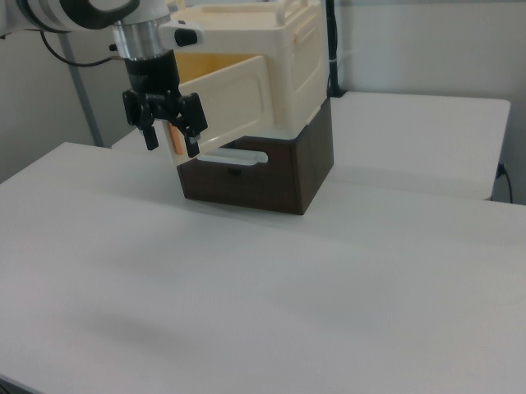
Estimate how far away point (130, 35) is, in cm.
70.5
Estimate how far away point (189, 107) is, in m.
0.754
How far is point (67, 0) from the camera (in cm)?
60.4
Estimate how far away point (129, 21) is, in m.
0.696
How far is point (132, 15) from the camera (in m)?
0.689
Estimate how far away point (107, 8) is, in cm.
62.7
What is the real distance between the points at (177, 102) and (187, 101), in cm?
2.7
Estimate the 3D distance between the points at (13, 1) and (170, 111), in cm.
25.3
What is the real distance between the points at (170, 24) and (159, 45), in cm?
3.5
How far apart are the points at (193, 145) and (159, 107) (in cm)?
7.8
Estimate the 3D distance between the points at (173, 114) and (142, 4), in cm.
16.9
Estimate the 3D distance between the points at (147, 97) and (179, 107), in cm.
5.4
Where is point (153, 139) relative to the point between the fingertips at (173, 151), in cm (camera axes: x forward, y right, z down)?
1.6, -3.8, -2.3
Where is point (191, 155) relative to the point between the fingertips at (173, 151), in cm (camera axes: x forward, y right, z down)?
-3.4, 3.5, 1.0
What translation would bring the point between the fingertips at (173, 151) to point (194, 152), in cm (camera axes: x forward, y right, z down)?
-3.6, 4.0, 0.5
